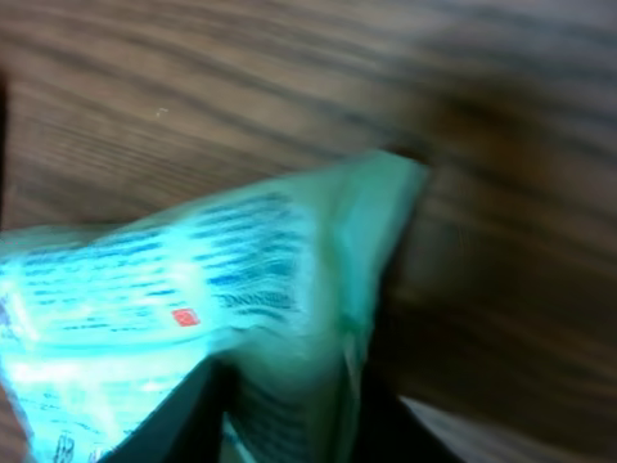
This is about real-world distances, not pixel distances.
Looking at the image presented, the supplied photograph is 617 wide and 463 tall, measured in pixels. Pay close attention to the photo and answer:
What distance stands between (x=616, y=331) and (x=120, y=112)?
0.121 meters

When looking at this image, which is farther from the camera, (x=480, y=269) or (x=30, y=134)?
(x=30, y=134)

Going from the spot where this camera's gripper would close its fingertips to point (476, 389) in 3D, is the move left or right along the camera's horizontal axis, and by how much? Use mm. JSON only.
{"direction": "right", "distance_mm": 41}

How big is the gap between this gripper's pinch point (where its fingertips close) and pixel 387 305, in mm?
29

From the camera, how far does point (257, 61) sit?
0.092 metres

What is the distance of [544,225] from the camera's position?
3.21 inches

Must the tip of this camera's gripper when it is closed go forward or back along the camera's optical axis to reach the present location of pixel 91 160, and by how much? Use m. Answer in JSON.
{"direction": "forward", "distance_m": 0.018}

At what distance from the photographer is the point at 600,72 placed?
0.073 meters

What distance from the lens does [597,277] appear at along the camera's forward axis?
0.081 meters

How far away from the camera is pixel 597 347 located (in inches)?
3.28

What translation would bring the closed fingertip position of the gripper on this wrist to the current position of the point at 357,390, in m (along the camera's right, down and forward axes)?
(0.014, -0.004, -0.015)

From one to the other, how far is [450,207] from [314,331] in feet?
0.122

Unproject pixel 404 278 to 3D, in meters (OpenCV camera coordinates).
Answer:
(0.021, 0.010, 0.092)

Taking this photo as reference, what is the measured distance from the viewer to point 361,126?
0.289 ft

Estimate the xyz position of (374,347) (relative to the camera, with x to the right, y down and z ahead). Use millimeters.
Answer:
(15, 27, 98)

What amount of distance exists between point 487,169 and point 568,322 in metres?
0.034

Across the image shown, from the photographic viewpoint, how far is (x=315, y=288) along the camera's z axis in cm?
8.0

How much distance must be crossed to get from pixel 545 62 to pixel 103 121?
10.3 centimetres

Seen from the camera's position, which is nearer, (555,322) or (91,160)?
(555,322)

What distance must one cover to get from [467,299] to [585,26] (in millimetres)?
54

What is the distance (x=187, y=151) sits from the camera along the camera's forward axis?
102 mm

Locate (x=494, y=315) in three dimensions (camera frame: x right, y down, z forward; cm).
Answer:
(3.8, 1.7, 8.8)

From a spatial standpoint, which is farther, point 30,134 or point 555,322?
point 30,134

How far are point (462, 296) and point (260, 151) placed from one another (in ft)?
0.179

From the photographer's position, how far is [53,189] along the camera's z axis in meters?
0.120
